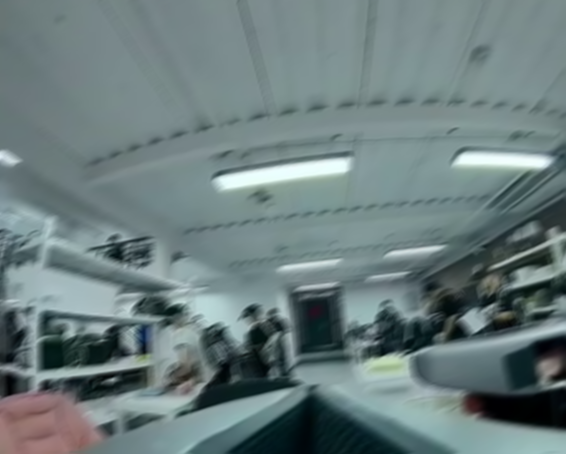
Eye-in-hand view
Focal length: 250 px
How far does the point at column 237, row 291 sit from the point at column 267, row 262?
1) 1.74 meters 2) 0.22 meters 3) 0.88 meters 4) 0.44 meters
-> 3
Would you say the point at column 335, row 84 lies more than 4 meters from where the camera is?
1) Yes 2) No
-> 2
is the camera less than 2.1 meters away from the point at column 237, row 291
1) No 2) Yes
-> 1
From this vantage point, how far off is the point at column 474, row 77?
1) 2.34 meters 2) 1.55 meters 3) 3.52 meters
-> 2
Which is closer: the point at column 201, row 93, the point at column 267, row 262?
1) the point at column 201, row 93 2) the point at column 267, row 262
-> 1
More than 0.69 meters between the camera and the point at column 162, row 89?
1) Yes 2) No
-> 1
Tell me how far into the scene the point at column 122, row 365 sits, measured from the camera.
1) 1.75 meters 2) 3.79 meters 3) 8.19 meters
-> 1
